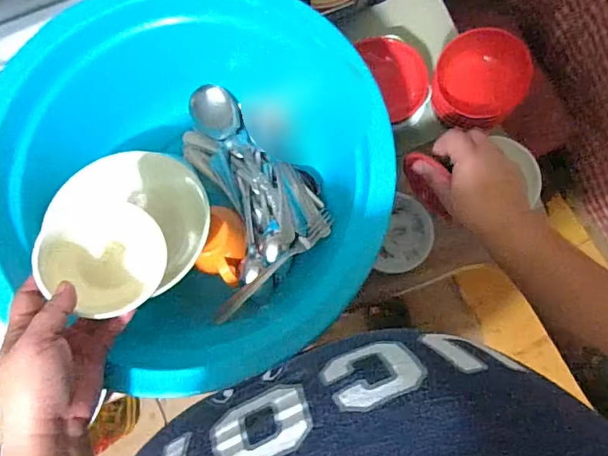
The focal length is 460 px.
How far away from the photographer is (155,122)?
57.9cm

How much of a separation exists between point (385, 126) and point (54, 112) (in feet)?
1.134

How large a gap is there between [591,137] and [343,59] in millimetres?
855

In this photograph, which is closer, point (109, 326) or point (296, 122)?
point (109, 326)

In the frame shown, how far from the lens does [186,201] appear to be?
0.522 meters

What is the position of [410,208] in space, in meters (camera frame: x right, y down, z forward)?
(0.129, -0.023, 0.555)

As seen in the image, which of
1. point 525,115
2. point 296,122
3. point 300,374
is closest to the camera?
point 300,374

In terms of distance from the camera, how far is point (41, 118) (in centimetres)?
49.0

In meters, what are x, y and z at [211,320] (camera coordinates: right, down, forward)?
(-0.105, 0.105, 0.534)

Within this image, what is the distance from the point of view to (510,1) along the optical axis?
106.8 centimetres

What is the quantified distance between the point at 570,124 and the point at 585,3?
291mm

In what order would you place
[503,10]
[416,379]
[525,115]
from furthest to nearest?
[525,115] > [503,10] > [416,379]

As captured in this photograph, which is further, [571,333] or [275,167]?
[275,167]

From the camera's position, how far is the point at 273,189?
57.1 centimetres

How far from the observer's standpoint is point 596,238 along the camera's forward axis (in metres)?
1.137

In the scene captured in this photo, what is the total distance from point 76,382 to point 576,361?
382mm

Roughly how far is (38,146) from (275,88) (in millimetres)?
258

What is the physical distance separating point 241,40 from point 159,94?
121mm

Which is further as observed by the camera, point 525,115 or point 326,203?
point 525,115

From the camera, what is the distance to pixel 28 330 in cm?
34.4

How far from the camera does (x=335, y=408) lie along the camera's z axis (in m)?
0.222

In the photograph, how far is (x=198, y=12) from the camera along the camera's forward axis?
1.638 ft

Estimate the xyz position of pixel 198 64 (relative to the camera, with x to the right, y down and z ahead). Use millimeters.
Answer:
(-125, -195, 556)
